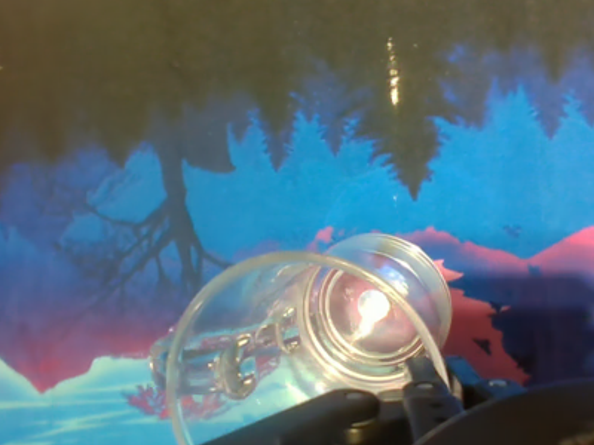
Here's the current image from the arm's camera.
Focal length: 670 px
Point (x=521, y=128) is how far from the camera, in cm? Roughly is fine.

approx. 40cm

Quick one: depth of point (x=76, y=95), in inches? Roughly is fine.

approx. 18in

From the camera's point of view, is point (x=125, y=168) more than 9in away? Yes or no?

yes

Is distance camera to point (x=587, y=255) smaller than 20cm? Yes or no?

no

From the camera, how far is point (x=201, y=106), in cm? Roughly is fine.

approx. 44cm

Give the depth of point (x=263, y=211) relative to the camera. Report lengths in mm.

approx. 438mm

